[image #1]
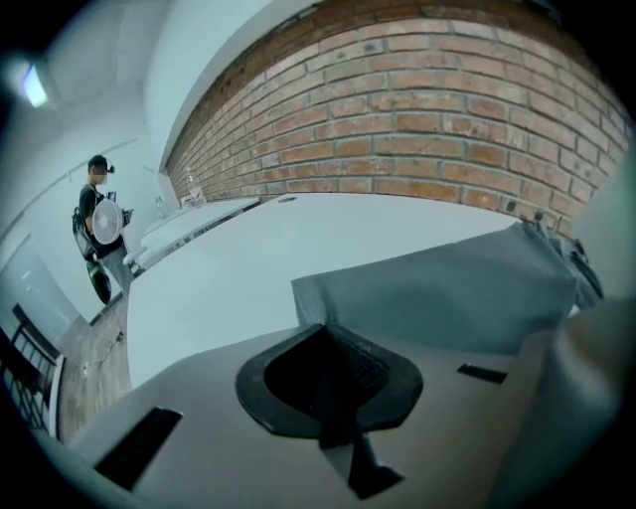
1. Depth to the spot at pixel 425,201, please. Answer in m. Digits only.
0.341
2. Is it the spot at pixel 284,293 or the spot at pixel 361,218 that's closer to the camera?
spot at pixel 284,293
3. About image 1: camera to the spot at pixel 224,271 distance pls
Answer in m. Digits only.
0.205
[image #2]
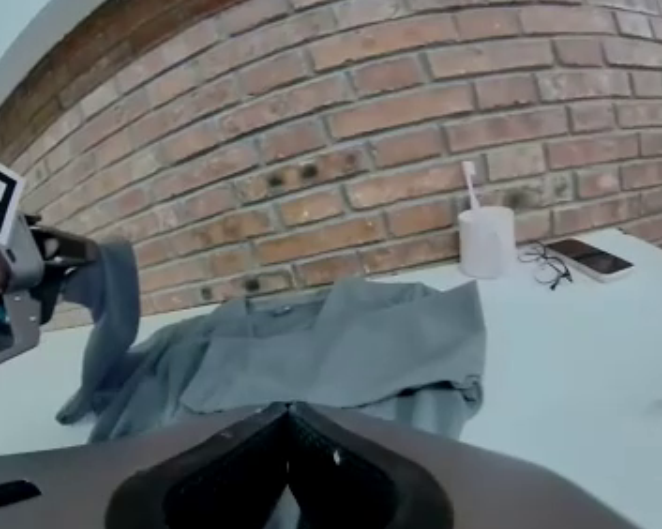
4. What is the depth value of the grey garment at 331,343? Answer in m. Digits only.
0.321
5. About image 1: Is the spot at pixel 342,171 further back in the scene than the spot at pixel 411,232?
Yes.
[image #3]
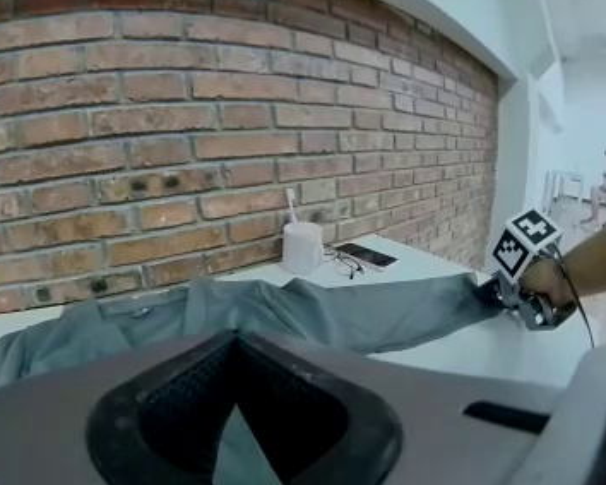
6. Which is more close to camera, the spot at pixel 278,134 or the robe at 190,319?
robe at 190,319
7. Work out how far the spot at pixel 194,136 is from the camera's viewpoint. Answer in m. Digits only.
0.414
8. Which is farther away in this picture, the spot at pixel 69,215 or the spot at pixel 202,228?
spot at pixel 202,228
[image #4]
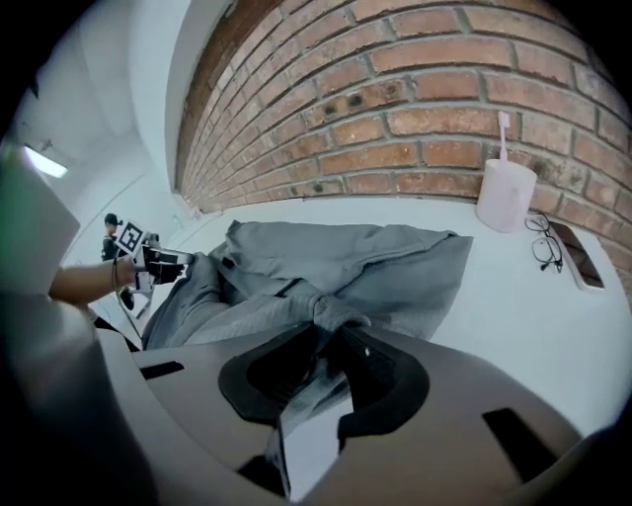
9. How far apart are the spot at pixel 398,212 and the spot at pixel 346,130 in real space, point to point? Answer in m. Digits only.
0.206
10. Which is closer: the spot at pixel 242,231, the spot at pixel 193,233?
spot at pixel 242,231
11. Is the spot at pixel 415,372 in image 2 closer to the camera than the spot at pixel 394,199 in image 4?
Yes.
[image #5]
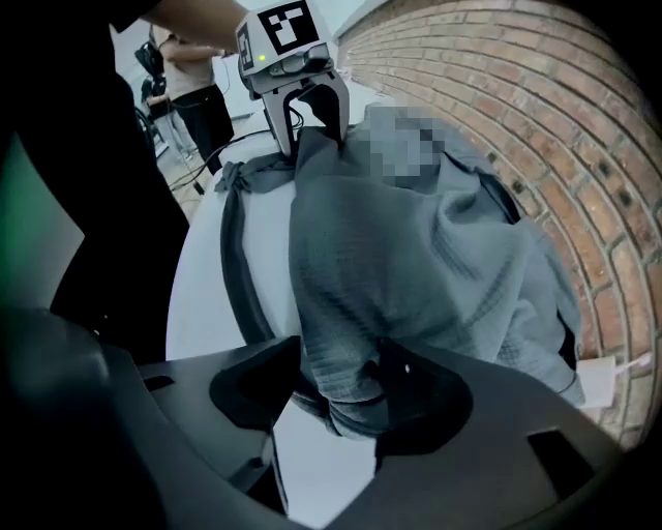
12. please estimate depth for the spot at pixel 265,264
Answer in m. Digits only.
0.132
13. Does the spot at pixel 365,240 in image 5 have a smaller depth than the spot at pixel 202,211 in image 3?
Yes.
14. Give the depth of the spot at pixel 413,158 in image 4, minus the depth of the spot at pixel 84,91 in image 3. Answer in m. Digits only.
-0.040
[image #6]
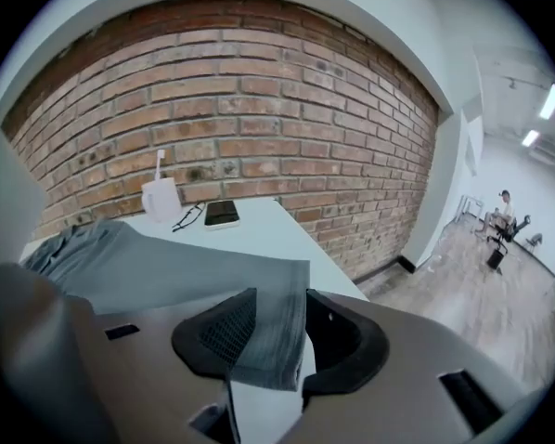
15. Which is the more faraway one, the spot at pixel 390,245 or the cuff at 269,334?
spot at pixel 390,245
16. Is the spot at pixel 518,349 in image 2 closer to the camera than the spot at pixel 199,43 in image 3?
Yes.
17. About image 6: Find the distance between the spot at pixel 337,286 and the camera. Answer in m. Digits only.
0.150
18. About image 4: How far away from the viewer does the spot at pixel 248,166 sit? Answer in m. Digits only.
0.521
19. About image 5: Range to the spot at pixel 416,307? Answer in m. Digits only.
0.098
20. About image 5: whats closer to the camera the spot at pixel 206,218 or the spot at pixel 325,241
spot at pixel 325,241
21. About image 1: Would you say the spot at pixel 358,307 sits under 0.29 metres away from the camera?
Yes.
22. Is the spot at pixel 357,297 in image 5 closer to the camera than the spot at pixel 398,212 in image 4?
Yes.
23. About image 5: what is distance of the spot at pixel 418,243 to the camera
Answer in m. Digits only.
0.111
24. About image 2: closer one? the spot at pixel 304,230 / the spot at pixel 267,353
spot at pixel 267,353
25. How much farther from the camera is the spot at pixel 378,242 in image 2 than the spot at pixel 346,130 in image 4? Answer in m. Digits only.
0.235
